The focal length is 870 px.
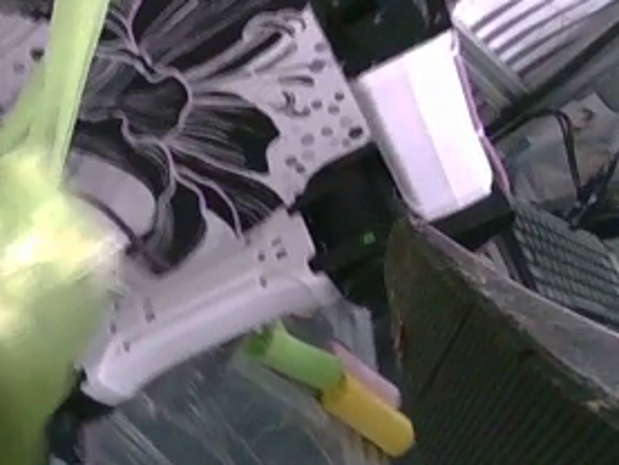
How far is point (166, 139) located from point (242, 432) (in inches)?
13.29

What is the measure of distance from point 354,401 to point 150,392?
1.131 feet

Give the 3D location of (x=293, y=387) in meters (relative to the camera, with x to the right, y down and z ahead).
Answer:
(-0.023, 0.192, 1.123)

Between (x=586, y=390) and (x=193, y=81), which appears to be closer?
(x=586, y=390)

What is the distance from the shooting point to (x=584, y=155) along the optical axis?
82.9cm

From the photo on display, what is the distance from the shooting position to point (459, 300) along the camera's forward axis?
0.114 m

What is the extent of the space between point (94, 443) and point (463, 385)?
0.751m

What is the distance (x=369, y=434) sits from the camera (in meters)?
1.199

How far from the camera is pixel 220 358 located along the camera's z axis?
40.52 inches

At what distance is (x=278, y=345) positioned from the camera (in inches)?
43.41

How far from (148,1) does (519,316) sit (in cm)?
77.1

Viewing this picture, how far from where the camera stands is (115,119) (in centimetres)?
90.2

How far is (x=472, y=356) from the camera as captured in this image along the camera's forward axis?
4.30 inches

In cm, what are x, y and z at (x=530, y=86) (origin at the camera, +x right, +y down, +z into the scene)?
(21.9, -14.8, 89.2)

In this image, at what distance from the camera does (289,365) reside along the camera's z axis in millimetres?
1117

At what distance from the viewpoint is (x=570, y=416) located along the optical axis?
0.083 metres

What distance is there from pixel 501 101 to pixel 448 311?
0.816 meters

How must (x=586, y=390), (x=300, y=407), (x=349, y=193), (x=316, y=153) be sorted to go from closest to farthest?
1. (x=586, y=390)
2. (x=349, y=193)
3. (x=316, y=153)
4. (x=300, y=407)

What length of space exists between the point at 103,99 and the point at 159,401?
1.044 ft

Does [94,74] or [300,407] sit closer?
[94,74]

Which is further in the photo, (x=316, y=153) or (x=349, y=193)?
(x=316, y=153)

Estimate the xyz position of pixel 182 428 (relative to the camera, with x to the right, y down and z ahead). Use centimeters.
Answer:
(-13.4, 20.1, 91.9)

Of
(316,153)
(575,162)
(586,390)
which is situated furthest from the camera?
(316,153)
